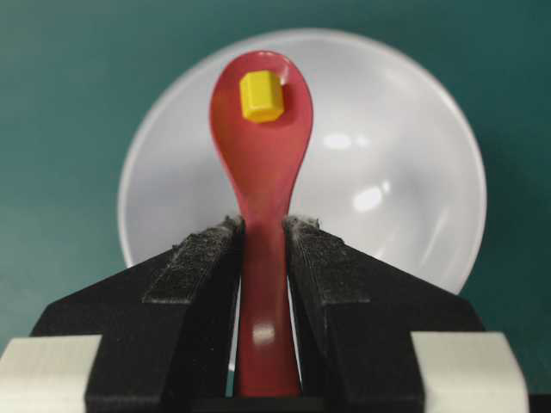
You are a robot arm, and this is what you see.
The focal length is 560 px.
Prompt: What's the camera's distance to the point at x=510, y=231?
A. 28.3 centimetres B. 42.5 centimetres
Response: A.

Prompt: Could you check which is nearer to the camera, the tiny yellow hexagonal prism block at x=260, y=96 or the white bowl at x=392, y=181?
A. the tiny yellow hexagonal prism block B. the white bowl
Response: A.

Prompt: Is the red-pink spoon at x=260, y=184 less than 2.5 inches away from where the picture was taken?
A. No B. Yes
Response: A.

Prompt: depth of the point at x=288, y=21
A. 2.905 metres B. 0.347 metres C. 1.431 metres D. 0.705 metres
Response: B.

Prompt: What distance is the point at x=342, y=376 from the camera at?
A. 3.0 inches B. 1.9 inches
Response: A.

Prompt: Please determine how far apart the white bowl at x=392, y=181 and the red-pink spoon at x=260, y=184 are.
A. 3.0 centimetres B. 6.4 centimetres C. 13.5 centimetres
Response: C.

